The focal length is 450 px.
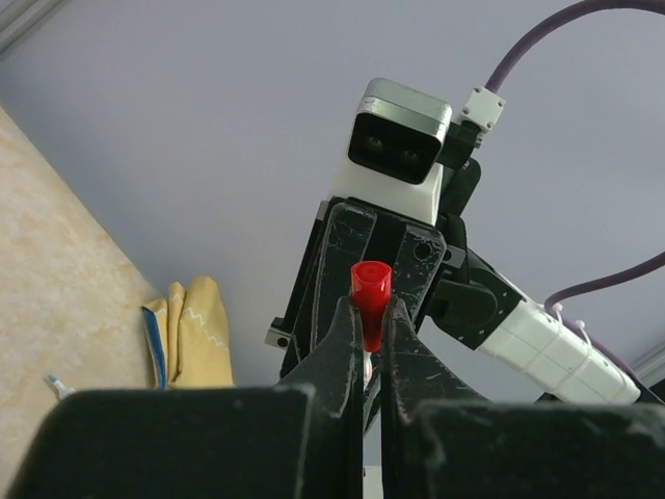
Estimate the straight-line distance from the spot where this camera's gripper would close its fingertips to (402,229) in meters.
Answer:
0.08

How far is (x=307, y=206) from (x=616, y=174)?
0.50 meters

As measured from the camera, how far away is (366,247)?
0.22m

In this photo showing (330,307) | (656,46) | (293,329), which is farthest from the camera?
(656,46)

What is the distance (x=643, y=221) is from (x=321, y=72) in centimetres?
56.7

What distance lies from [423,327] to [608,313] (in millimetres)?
311

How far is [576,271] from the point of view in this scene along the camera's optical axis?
701mm

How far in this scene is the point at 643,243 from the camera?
0.68m

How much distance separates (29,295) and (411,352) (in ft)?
1.67

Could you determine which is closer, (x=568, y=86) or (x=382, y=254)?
(x=382, y=254)

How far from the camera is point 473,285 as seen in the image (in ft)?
1.01

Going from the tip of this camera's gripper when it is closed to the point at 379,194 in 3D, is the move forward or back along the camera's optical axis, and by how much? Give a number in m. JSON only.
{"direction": "forward", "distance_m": 0.086}

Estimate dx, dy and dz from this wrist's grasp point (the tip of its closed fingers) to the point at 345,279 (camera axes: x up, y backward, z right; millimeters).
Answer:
(5, -65, -8)

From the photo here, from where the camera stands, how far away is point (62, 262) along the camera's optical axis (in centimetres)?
55.6

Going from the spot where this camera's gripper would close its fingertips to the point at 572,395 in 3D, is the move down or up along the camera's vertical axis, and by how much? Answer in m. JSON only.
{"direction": "down", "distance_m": 0.112}

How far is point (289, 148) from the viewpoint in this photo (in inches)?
28.11

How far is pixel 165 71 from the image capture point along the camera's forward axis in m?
0.71

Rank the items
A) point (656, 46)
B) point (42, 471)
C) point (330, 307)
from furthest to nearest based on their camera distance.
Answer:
point (656, 46)
point (330, 307)
point (42, 471)

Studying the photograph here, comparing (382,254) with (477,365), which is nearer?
(382,254)

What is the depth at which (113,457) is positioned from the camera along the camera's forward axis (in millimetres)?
33

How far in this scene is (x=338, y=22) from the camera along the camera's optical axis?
68.0cm

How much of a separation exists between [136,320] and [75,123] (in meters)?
0.35

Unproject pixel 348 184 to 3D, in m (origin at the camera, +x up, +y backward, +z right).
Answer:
(0.033, -0.232, 0.009)

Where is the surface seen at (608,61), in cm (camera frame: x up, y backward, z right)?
(28.7, -64.5, 42.1)

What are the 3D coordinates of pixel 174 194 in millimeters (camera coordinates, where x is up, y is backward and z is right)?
(87, -740, -250)

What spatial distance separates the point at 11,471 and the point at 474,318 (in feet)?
1.20

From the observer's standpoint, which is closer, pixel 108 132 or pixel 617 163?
pixel 617 163
